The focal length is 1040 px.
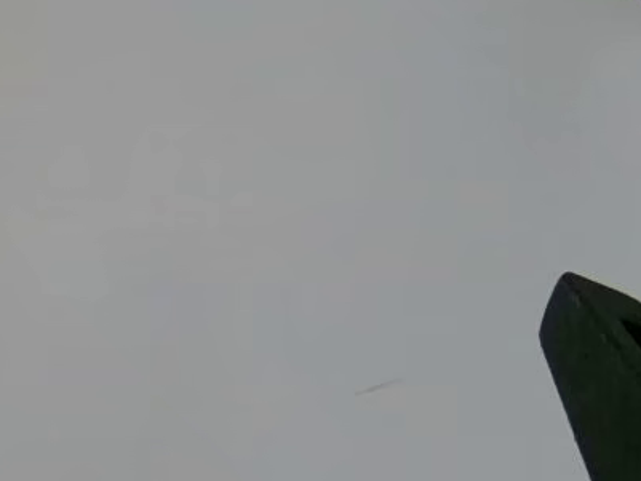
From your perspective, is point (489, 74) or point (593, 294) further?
point (489, 74)

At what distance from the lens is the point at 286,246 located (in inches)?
13.41

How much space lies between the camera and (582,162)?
1.391ft

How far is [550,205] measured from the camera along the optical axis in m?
0.39

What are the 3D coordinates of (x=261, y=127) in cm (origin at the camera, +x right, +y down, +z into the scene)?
(-2.4, -4.3, 40.8)

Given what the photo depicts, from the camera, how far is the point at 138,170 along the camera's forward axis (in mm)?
366

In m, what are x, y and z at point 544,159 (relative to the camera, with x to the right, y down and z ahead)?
(0.079, -0.029, 0.422)

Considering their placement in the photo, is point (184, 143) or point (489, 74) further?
point (489, 74)

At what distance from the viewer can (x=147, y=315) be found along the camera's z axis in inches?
11.73

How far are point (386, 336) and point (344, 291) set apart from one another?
22mm

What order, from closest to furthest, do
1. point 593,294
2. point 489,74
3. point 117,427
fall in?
point 593,294 < point 117,427 < point 489,74

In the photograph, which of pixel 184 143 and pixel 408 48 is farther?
pixel 408 48

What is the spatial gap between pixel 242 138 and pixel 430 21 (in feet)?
0.52

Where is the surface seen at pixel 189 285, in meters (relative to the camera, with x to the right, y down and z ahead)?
(-0.039, 0.013, 0.314)

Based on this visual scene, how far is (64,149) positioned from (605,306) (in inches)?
11.05

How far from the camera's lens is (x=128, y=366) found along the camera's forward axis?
27.7cm

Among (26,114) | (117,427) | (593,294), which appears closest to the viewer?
(593,294)

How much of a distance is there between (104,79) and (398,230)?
14.0 centimetres

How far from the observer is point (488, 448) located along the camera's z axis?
0.916 ft

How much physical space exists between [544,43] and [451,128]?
10.9 cm

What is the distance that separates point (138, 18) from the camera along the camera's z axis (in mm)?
478

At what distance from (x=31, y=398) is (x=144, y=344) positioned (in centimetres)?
4.0

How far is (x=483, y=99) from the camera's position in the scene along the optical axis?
0.46 metres
